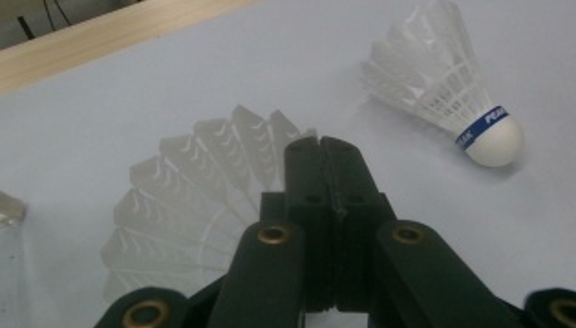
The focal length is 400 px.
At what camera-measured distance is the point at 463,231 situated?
0.580 ft

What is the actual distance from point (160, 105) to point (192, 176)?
3.90 inches

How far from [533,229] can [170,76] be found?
0.723 ft

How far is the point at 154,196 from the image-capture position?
157mm

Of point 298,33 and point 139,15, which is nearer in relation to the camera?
point 298,33

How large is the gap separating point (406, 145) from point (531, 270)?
78mm

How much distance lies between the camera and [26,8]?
1.18 metres

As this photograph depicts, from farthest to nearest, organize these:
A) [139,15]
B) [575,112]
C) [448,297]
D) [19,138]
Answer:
[139,15] > [19,138] > [575,112] > [448,297]

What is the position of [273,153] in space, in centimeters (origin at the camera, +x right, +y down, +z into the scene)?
(-0.6, -0.5, 16.7)

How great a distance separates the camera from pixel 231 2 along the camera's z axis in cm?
35.5

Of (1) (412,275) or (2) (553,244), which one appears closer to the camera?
(1) (412,275)

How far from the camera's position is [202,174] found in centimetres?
16.3

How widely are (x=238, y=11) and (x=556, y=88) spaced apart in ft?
0.72

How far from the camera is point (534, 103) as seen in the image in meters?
0.22

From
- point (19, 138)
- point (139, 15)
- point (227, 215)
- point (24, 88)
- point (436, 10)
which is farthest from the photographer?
point (139, 15)

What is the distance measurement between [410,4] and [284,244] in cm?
26.9

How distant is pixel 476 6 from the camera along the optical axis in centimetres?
27.9

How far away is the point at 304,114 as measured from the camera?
229 millimetres

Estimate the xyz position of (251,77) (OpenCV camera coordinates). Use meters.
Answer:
(-0.024, -0.055, 0.252)

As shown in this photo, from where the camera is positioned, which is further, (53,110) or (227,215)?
(53,110)

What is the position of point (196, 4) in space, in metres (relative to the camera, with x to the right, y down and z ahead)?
(-0.084, -0.147, 0.358)

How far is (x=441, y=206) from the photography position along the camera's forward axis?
0.609 ft

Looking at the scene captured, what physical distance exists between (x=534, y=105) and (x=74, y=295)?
0.25 metres
